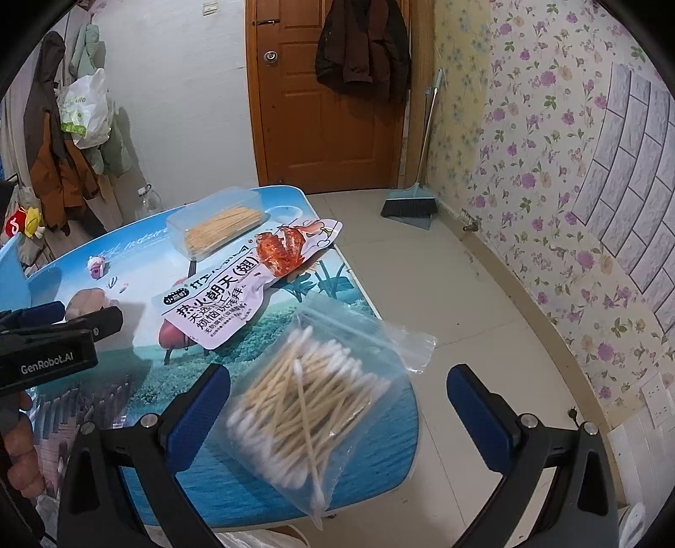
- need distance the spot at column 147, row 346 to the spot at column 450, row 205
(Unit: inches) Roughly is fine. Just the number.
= 58
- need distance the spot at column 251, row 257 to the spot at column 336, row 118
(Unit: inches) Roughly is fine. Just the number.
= 57
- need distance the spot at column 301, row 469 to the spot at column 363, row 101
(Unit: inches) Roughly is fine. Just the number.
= 65
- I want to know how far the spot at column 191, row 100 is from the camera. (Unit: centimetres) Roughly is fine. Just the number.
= 96
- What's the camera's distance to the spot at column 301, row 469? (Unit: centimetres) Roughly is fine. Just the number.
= 9
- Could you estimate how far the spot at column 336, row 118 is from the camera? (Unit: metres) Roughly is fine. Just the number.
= 1.27
